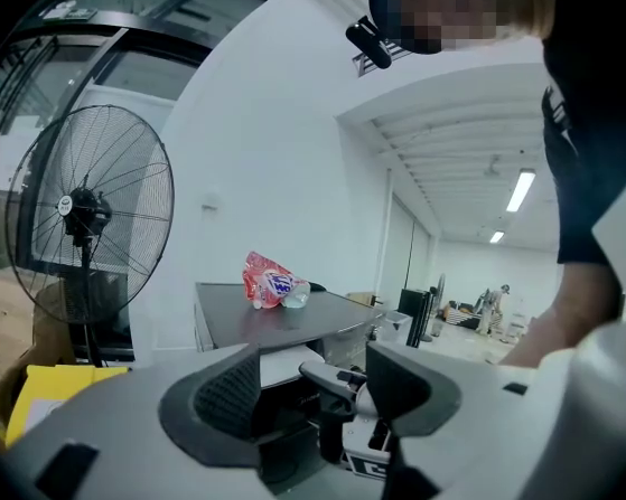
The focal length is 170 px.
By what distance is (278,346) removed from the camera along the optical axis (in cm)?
30.3

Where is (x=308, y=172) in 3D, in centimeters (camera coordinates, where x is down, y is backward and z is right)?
(-61.4, -127.8, -3.6)

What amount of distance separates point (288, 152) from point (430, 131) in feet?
5.583

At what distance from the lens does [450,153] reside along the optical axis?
170.8 centimetres

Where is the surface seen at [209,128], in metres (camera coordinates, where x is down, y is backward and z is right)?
(-0.719, -0.781, -0.596)

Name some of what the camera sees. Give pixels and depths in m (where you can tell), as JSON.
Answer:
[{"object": "machine", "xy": [278, 319], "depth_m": 0.424}, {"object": "large floor fan", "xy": [90, 211]}]

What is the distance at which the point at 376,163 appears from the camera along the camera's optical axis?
6.478ft

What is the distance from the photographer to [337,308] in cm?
60.0

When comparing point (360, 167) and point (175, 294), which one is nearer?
point (175, 294)

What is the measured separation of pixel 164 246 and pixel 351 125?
1924 mm

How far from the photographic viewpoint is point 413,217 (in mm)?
3303

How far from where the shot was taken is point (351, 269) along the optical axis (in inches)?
68.38

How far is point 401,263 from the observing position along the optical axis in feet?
9.734

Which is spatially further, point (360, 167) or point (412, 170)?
point (412, 170)

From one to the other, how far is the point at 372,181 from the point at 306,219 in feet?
3.768

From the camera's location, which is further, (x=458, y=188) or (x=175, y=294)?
(x=458, y=188)

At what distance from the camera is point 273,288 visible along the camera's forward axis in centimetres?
50.5

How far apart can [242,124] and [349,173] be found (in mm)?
1093
